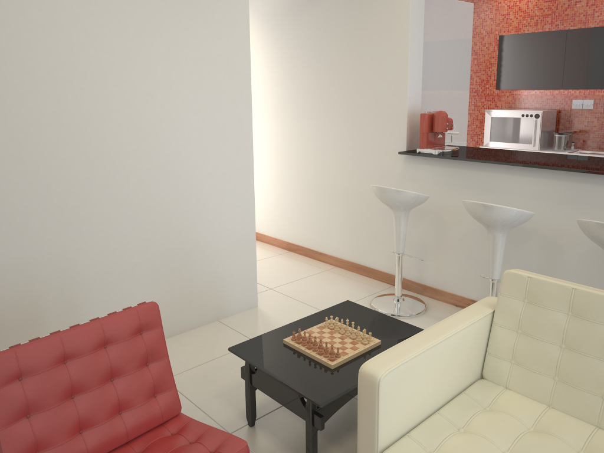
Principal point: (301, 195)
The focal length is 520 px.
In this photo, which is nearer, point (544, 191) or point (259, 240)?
point (544, 191)

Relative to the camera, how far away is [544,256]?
3.61 metres

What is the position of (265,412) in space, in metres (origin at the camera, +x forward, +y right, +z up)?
(2.84, -0.20, -1.18)

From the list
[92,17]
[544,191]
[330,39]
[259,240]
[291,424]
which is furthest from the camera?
[259,240]

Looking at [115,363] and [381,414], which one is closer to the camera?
[381,414]

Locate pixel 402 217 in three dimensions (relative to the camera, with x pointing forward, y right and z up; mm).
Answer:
(3993, 769, -166)

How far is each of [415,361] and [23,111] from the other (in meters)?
2.42

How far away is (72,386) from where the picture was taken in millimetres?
1993

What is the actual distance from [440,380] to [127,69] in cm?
251

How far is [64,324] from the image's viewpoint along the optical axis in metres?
3.20

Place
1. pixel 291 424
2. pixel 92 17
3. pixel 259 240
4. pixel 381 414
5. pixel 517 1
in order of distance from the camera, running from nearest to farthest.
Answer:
1. pixel 381 414
2. pixel 291 424
3. pixel 92 17
4. pixel 259 240
5. pixel 517 1

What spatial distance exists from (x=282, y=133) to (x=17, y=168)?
299 centimetres

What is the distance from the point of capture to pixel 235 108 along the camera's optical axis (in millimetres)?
3817

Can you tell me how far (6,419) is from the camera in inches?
72.3

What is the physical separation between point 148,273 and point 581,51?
203 inches

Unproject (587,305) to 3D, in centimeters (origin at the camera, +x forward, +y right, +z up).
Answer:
(207, 113, -43)

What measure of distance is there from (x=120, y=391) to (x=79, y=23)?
2.07 metres

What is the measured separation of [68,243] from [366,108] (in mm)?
2672

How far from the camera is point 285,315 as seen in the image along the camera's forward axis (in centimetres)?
406

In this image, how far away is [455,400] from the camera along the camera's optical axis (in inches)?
85.4

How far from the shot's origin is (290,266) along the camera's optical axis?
517 centimetres

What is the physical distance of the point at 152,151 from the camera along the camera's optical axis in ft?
11.2

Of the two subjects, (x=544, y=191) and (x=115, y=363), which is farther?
(x=544, y=191)
